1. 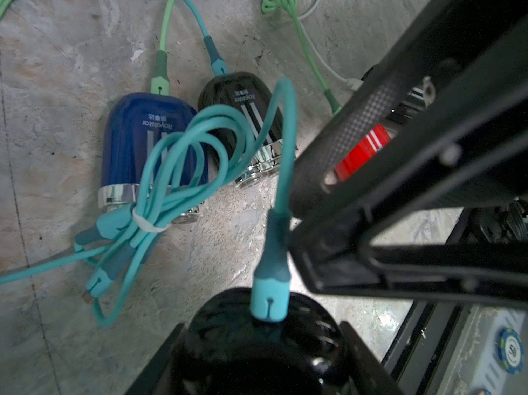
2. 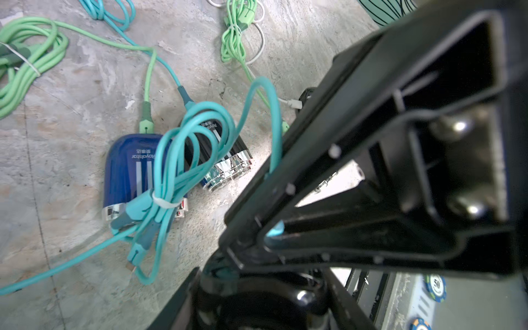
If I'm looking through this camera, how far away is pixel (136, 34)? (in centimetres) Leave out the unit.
20.2
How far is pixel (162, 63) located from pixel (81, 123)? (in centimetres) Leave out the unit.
9.5
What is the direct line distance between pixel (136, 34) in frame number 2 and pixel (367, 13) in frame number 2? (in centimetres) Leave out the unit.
50.6
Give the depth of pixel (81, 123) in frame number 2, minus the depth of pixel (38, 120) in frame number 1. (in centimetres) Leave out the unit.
2.4
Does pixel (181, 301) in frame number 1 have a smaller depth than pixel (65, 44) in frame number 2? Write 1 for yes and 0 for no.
1
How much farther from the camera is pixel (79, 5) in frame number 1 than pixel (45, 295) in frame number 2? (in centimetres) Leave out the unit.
3.1
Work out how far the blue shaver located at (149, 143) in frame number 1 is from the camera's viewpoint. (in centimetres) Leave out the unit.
13.0
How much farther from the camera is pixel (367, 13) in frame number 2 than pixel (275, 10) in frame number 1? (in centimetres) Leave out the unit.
22.6
